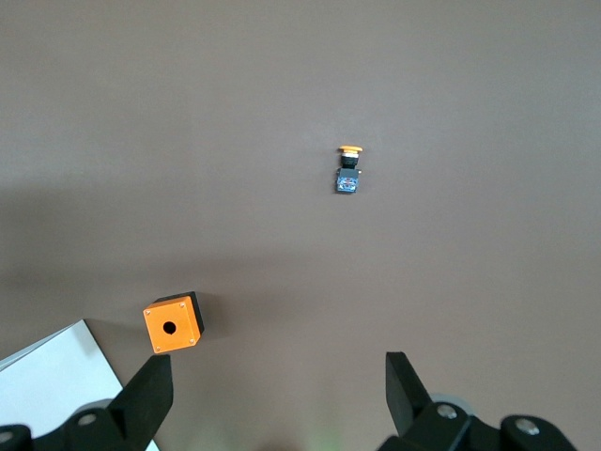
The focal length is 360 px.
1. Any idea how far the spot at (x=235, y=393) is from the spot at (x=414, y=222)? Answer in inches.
Roughly 18.2 inches
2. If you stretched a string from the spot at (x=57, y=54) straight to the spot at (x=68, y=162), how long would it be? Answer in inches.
Roughly 7.1 inches
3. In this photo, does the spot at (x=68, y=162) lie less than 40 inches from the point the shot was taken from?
Yes
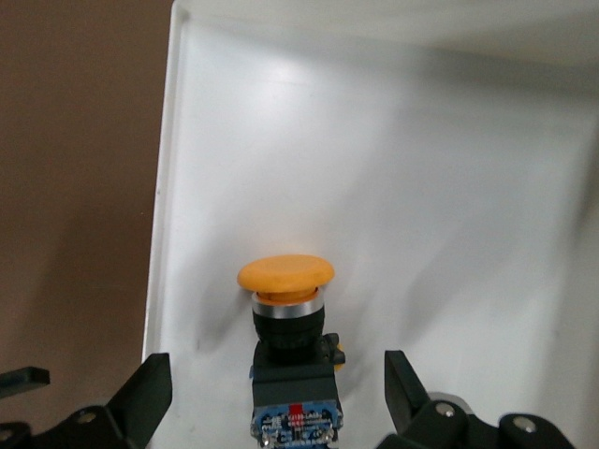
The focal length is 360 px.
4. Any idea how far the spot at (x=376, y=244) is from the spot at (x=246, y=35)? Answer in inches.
Roughly 5.3 inches
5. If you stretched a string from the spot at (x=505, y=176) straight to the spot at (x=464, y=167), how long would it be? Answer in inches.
Roughly 1.0 inches
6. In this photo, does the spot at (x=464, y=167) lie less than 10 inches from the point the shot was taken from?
Yes
